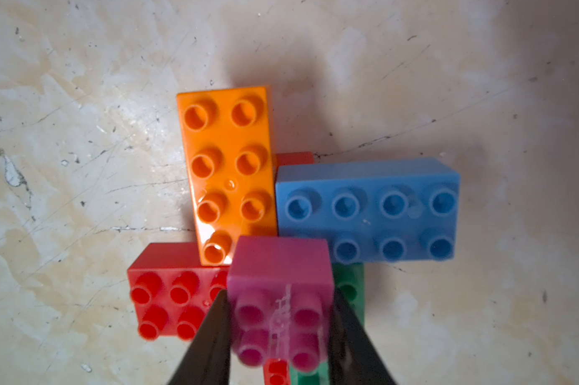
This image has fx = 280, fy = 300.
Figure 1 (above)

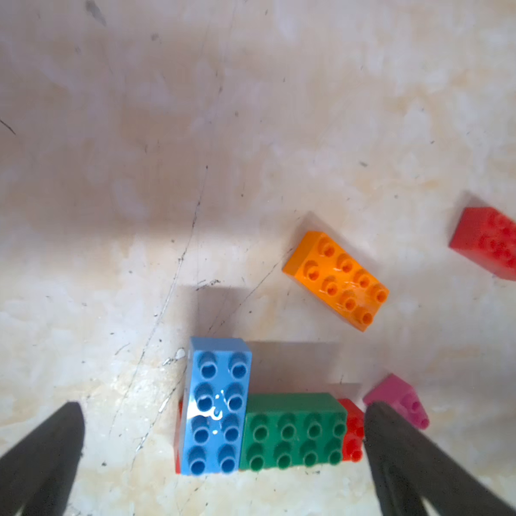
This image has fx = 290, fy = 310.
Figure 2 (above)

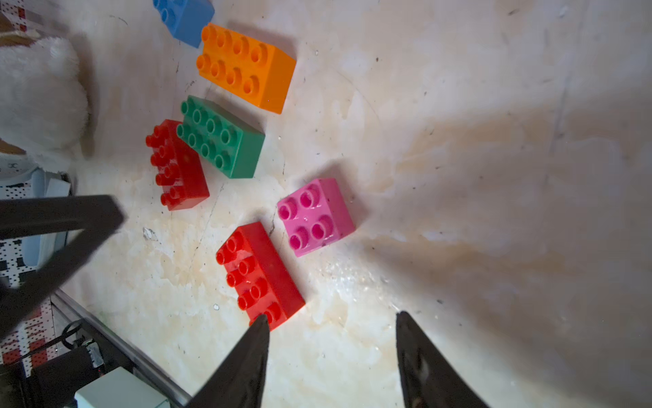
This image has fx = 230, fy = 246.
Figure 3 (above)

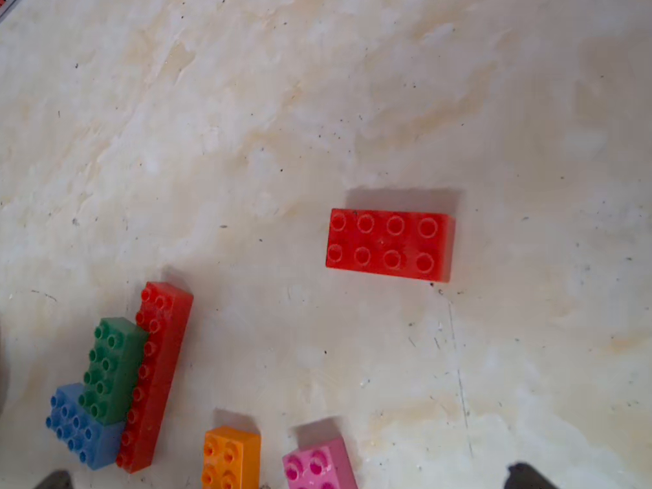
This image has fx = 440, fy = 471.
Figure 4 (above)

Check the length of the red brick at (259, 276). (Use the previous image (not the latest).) The estimate for the length of the red brick at (259, 276) is 63 millimeters.
